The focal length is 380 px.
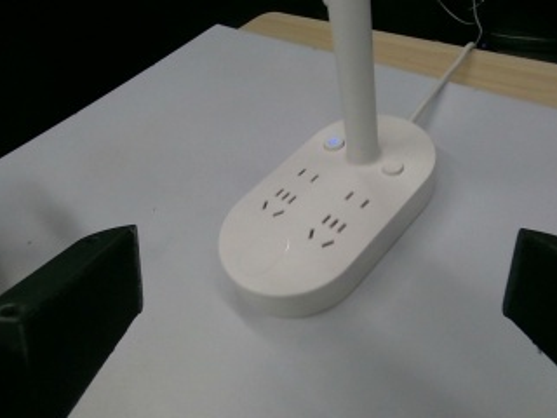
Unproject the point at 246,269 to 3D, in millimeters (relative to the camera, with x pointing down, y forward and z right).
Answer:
(37, 235, -20)

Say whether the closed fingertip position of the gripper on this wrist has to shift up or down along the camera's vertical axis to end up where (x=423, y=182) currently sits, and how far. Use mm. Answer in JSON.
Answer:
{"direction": "up", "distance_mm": 26}

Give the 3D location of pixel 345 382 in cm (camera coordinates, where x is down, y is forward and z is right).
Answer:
(9.6, 20.8, 3.7)

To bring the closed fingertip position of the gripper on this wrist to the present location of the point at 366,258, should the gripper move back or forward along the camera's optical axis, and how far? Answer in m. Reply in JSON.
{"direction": "forward", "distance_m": 0.119}

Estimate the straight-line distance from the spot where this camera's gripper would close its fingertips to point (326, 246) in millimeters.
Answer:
121

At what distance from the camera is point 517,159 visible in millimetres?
276

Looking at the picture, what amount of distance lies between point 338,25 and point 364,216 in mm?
112

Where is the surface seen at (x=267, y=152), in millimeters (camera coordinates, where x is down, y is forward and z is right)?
(-53, 352, -10)

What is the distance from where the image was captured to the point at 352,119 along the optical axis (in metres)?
0.244

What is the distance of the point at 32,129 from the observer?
582 millimetres

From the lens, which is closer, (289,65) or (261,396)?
(261,396)

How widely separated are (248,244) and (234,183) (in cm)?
10.0

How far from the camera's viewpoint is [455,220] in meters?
0.256

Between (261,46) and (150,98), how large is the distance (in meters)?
0.158

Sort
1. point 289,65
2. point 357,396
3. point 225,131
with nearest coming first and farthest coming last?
point 357,396 < point 225,131 < point 289,65

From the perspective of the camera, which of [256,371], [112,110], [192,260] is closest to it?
[256,371]

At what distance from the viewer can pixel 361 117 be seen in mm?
241

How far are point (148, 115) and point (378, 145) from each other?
297 millimetres

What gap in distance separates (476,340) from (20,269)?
360 millimetres

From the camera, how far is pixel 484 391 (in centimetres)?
18.9

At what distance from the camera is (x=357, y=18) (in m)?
0.198

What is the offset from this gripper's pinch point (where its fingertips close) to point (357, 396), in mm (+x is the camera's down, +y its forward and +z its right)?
(92, 90, 33)

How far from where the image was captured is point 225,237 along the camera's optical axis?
256 mm

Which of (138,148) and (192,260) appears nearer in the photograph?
(192,260)

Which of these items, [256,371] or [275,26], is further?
[275,26]

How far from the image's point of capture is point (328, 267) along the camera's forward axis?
0.727 feet

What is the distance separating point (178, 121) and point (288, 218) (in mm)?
234
